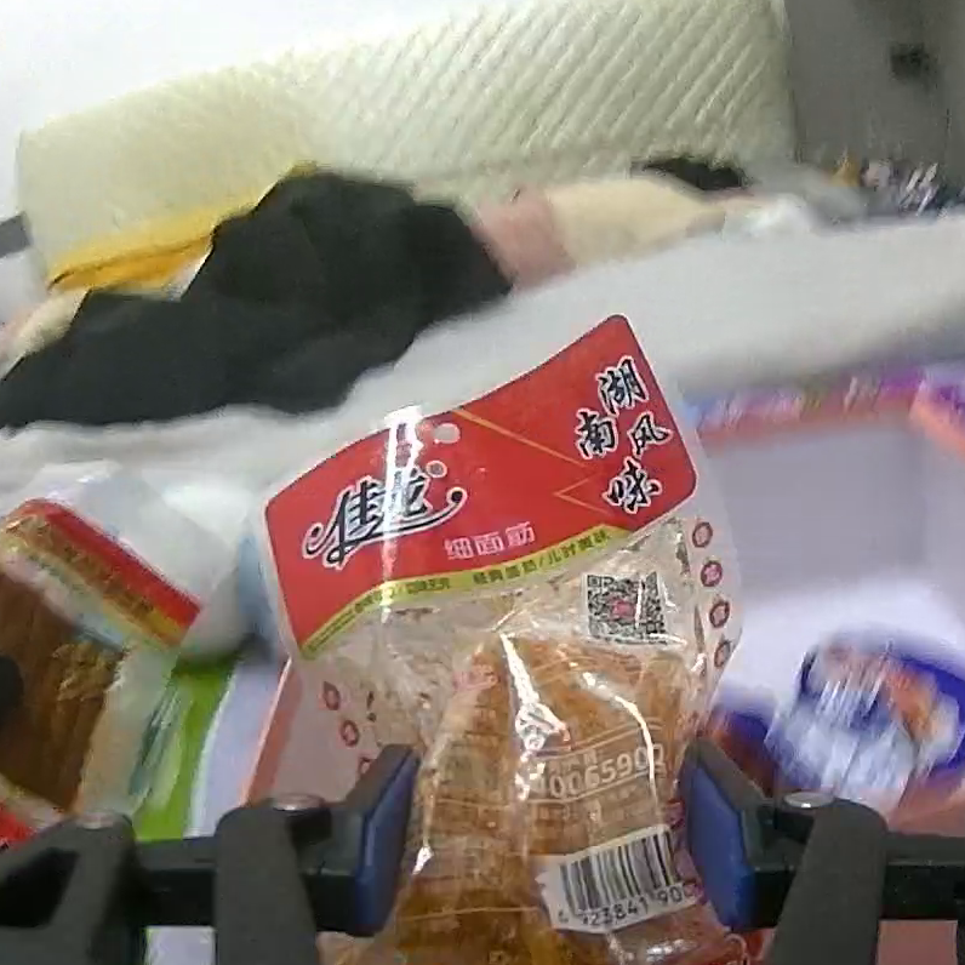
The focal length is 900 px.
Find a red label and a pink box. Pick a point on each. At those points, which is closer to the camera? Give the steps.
Red label: pixel (492, 491), depth ≈ 17.4 cm
Pink box: pixel (869, 518), depth ≈ 51.2 cm
Comparison: 17.4 < 51.2
Answer: red label
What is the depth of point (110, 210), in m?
1.747
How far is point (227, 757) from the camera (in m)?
0.481
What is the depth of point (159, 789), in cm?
46.2
